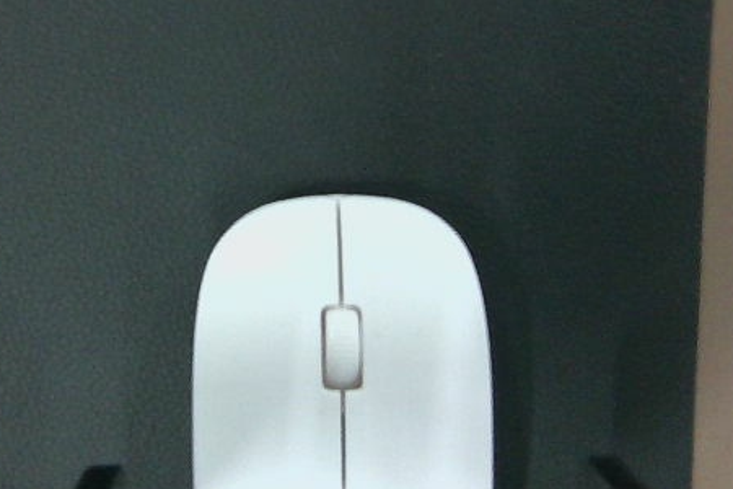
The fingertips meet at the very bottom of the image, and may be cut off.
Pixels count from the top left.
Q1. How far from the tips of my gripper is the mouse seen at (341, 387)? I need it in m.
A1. 0.030

